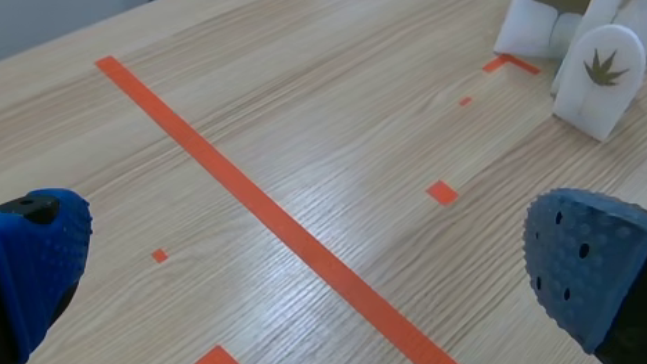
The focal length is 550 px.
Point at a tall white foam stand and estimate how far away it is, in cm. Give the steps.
Location: (603, 65)
Opposite edges: (571, 124), (629, 28)
Apparent size = sqrt((629 - 571)**2 + (124 - 28)**2) = 112 px
Physical size ~ 8.9 cm
Depth = focal length * physical size / apparent size = 550 * 8.9 / 112 = 43.7 cm
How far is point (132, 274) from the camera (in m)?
0.372
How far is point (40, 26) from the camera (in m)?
1.433
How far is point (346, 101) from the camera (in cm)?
49.7
